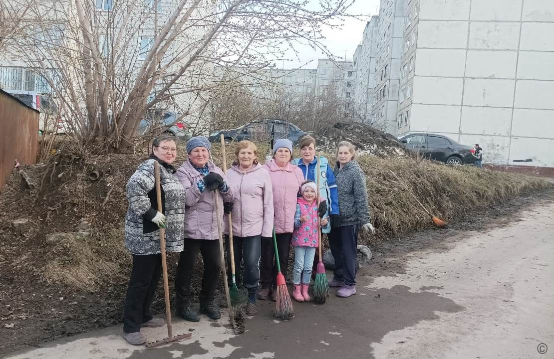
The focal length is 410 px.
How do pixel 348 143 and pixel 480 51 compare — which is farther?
pixel 480 51

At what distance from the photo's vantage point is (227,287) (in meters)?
3.84

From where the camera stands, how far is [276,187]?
14.1 ft

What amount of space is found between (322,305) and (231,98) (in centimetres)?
440

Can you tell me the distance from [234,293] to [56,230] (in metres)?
2.66

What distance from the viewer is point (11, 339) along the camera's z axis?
129 inches

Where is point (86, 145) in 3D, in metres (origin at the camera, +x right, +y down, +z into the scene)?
(-2.83, -0.51, 6.11)

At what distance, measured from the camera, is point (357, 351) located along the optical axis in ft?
10.8

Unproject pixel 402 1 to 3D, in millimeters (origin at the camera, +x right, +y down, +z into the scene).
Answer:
(11054, -15776, 36281)

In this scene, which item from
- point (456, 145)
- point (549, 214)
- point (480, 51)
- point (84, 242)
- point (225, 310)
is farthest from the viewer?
point (480, 51)

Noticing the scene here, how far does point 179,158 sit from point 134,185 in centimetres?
371

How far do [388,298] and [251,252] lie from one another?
1.69 meters

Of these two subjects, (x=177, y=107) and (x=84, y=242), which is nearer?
(x=84, y=242)

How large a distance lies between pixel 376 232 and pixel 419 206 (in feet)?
5.84

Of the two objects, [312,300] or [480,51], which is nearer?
[312,300]

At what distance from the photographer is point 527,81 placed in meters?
25.5

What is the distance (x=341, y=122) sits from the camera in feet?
43.1

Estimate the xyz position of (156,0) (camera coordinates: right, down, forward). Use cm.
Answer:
(-180, -268, 614)

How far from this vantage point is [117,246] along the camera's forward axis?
5.00 m

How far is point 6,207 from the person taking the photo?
563 cm

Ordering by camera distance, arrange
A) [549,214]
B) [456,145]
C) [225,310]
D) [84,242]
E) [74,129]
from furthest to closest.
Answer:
[456,145], [549,214], [74,129], [84,242], [225,310]

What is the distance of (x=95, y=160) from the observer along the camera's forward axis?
6.02m

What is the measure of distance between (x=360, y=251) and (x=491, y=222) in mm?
4828
